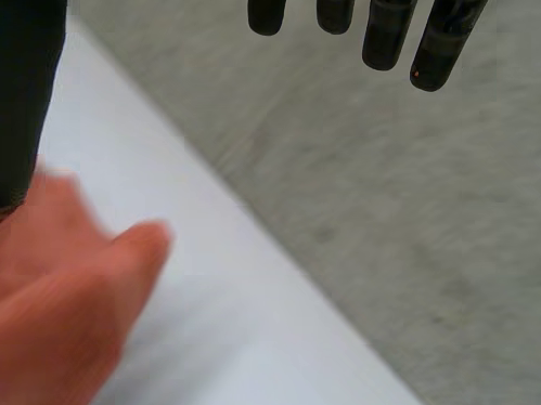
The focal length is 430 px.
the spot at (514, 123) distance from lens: 567 millimetres.
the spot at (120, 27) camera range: 786 millimetres.
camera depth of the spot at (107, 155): 541 millimetres.
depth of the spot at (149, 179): 571 millimetres.
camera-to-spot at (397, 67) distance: 612 millimetres.
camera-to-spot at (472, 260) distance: 608 millimetres.
